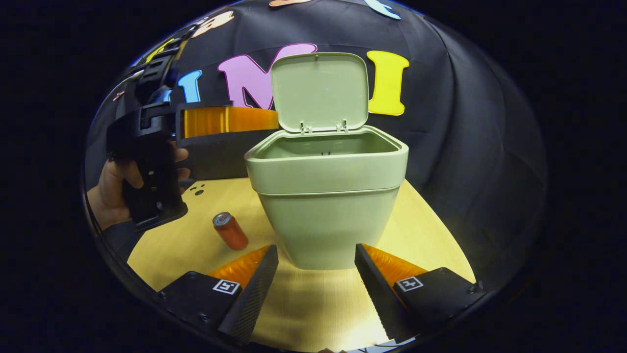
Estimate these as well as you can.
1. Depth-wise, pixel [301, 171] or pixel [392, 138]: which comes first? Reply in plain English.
Pretty sure it's pixel [301, 171].
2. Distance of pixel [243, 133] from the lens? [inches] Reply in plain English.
The camera is 21.0 inches from pixel [243, 133].
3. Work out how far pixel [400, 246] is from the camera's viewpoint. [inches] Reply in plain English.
It's 11.6 inches away.
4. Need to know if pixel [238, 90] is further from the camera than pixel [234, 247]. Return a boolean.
true
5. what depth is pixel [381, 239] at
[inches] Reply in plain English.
Pixel [381, 239] sits about 13.1 inches away.
